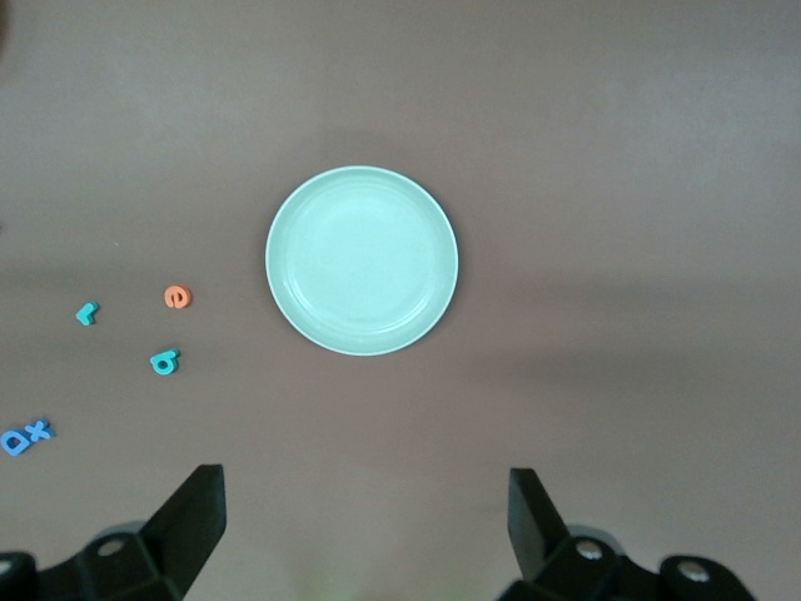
Input: to point at the blue plate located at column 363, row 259 how must the gripper move in left right and up down
Report lengths in mm. Roughly is fine. Format: JSON Count left and down as positive.
Output: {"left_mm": 28, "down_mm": -64}
Input: Tell me the distance from the camera to the blue plate. Report lengths in mm. Roughly is fine. Format: JSON
Output: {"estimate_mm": 518}
